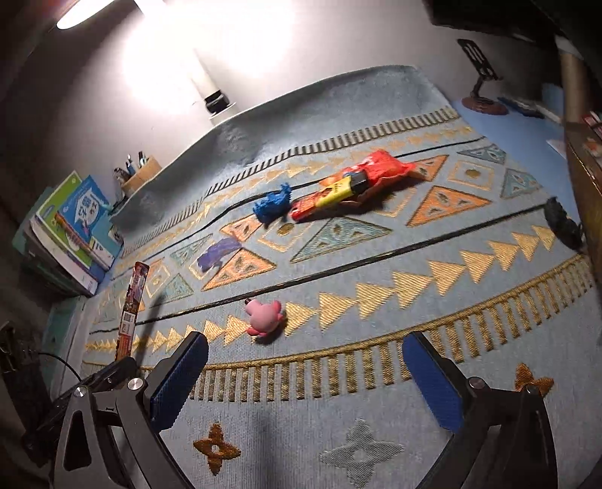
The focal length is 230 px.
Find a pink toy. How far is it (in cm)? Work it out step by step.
Location: (266, 316)
Opposite edges: (250, 318), (282, 318)
Apparent span = 282 − 250 = 32 px
Physical span ≈ 2.3 cm
Distance from the camera = focal length × physical span ÷ apparent span = 230 × 2.3 ÷ 32 = 16.5 cm
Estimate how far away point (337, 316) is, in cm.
15.0
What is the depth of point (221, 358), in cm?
16.4
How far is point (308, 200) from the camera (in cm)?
21.3
